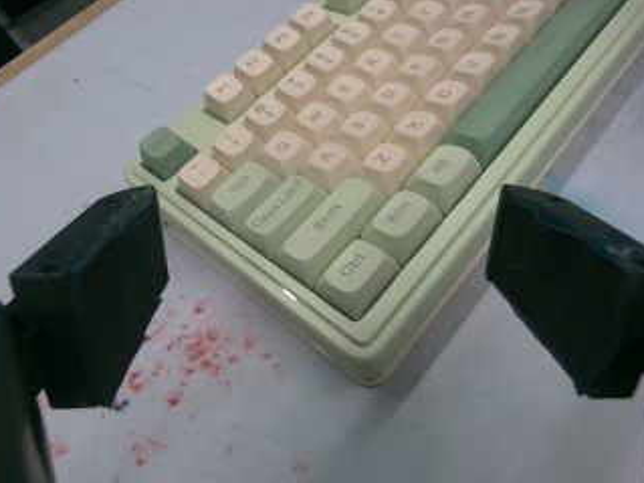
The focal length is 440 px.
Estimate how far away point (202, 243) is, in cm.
16.7
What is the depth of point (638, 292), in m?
0.068
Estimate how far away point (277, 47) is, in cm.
19.9
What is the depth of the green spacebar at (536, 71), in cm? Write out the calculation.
True span: about 1.7 cm
Edges: (518, 57), (554, 86)
Span in the image = sqrt((554 - 518)^2 + (86 - 57)^2) = 46 px
Distance from the camera = focal length * true span / span in the image = 440 * 1.7 / 46 = 16.3 cm
